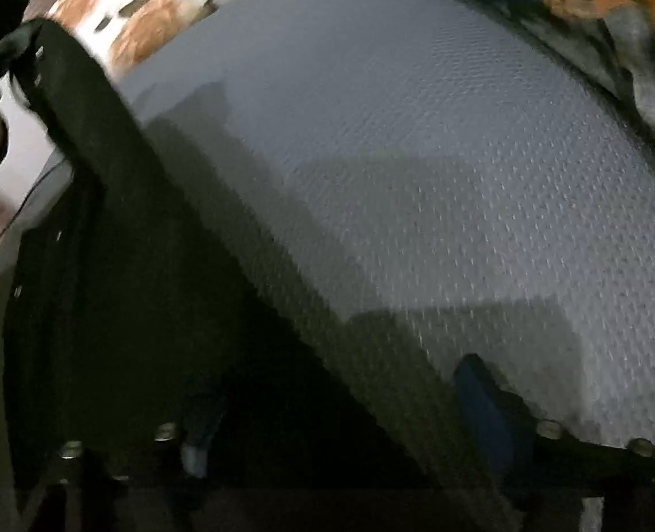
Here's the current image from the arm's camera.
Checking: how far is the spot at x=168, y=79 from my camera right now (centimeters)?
31.6
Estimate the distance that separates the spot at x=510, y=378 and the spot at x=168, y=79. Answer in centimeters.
40.0
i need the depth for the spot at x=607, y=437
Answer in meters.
0.078
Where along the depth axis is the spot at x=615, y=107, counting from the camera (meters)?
0.120
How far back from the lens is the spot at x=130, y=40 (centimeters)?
39.2
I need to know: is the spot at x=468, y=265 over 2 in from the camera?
yes
